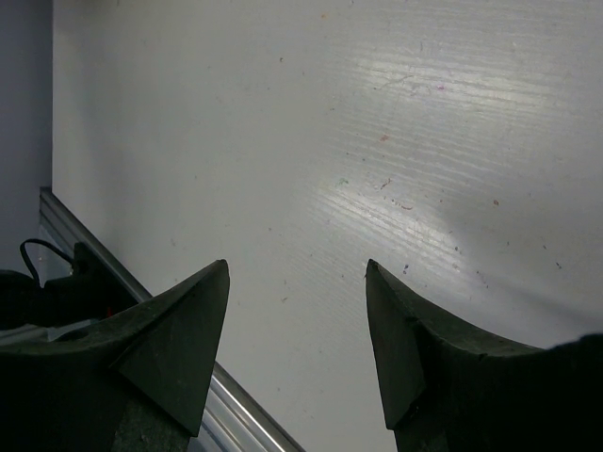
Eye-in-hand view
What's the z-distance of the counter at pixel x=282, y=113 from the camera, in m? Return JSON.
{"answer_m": 0.271}
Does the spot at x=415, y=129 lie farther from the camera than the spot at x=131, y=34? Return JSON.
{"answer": false}
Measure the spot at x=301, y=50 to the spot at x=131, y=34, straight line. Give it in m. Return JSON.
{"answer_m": 0.260}
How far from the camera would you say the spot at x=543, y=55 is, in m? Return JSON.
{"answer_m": 0.164}
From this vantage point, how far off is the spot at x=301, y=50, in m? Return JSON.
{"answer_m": 0.254}
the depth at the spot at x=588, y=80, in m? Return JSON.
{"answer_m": 0.155}
